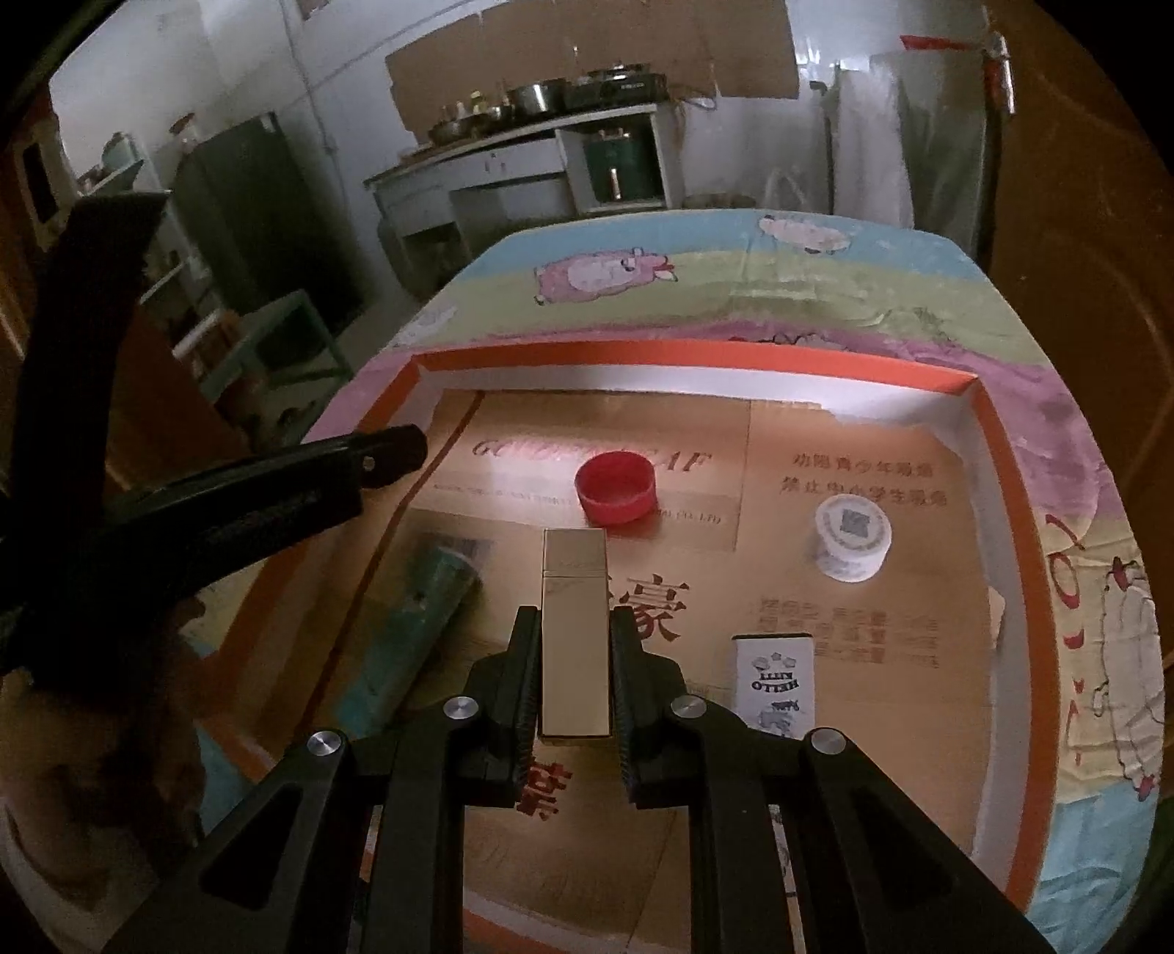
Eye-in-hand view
<question>Find the depth of the white cap at (853,531).
1: 12.9cm
2: 24.9cm
3: 48.0cm
4: 6.7cm</question>
<answer>1: 12.9cm</answer>
<question>How broad is the red cap at (617,481)?
1: 13.8cm
2: 3.0cm
3: 6.4cm</question>
<answer>2: 3.0cm</answer>
<question>What's the distance to the red cap at (617,481) from the camera position?
1: 33.4cm
2: 125.2cm
3: 64.7cm
4: 17.3cm</question>
<answer>4: 17.3cm</answer>
